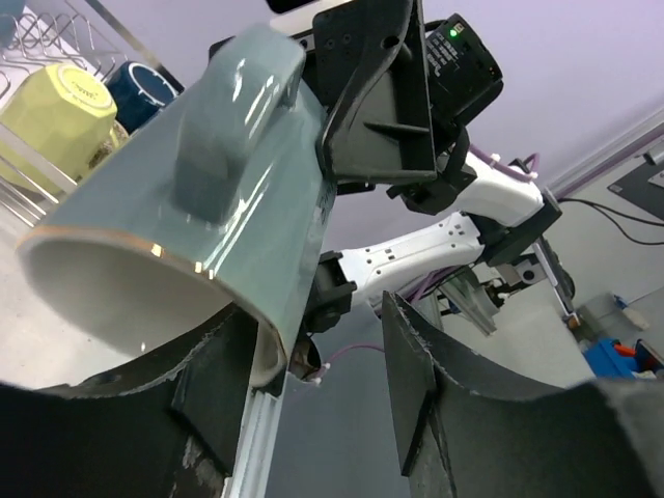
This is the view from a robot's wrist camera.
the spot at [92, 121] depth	14 inches
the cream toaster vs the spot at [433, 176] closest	no cream toaster in view
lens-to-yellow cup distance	14 inches
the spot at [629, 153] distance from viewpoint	28 inches
